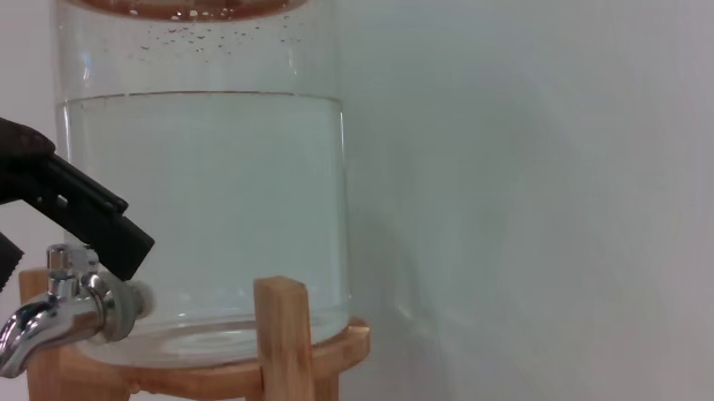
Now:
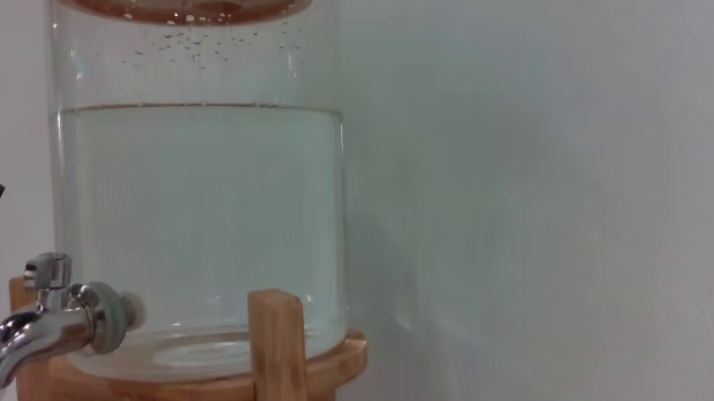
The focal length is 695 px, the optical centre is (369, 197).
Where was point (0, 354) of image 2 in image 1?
[14, 342]
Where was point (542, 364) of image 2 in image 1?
[542, 349]
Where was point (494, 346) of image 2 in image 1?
[494, 332]
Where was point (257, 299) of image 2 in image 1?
[263, 285]
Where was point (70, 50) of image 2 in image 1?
[76, 46]
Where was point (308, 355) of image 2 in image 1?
[312, 340]
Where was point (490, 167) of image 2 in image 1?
[487, 157]
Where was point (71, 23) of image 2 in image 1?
[77, 20]
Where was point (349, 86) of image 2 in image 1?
[348, 80]
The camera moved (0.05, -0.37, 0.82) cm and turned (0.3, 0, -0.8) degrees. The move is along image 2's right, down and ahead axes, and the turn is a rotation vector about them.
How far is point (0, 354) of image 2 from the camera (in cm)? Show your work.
Same point in image 1: (14, 342)
Lens distortion: small
Without the rotation = (14, 342) rotated by (-0.3, 0, 0.8) degrees = (12, 341)
Parallax in y = 341 − 354 = -13 px
Pixels from centre = 341 − 197 = 144 px
Depth = (focal length × move down − pixels from centre × move ahead) / parallax = (695 × (-0.37) − 144 × 0.82) / (-13) = (-257.15 − 118.08) / (-13) = -375.23 / (-13) = 28.9 cm
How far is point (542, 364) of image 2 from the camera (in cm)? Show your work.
Same point in image 1: (542, 349)
Lens distortion: small
Without the rotation = (542, 349) rotated by (-0.3, 0, 0.8) degrees = (540, 355)
Parallax in y = 355 − 364 = -9 px, too small to triangulate
Estimated depth ≈ 42.8 cm
